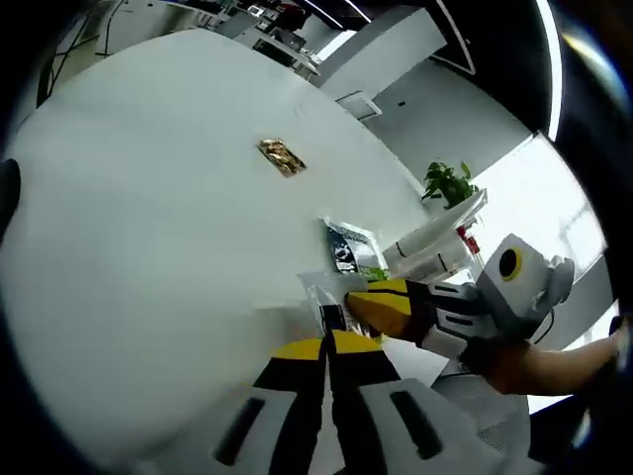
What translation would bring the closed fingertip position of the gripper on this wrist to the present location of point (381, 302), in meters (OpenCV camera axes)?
(0.045, -0.004, 0.014)

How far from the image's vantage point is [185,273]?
114 millimetres

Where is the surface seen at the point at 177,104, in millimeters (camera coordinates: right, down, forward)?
(-179, -165, 175)

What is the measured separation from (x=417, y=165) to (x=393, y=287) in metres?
2.947

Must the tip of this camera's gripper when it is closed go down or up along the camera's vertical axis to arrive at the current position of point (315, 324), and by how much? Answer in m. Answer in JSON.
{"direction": "down", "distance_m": 0.023}

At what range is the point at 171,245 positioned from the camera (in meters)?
0.115

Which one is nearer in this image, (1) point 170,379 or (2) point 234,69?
(1) point 170,379

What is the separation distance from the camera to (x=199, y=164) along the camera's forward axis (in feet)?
0.540

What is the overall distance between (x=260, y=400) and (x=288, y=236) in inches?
6.30

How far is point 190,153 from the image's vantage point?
0.531 feet

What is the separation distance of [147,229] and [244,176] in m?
0.118

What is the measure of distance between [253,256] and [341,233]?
13.1 cm

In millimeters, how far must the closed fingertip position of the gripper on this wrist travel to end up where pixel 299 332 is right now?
39

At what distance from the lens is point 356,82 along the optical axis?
227.8cm

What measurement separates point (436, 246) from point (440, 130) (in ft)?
9.915

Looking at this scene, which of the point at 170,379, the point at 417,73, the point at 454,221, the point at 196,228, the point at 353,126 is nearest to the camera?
the point at 170,379

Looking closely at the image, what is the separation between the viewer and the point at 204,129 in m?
0.190

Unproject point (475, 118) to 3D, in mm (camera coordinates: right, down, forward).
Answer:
(2177, -1675, 1984)

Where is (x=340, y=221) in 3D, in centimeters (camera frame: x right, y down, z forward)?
(2.7, -2.2, 28.6)

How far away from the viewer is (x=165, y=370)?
7.3cm

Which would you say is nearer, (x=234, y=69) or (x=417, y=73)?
(x=234, y=69)

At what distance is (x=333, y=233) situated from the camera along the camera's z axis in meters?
0.250

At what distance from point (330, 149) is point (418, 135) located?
2922 millimetres

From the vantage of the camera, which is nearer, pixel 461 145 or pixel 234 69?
pixel 234 69

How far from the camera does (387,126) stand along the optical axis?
2984 mm

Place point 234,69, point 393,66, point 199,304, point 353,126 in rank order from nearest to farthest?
1. point 199,304
2. point 234,69
3. point 353,126
4. point 393,66

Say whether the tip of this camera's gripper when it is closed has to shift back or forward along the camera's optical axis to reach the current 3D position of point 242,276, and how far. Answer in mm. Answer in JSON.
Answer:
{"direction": "forward", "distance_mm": 20}
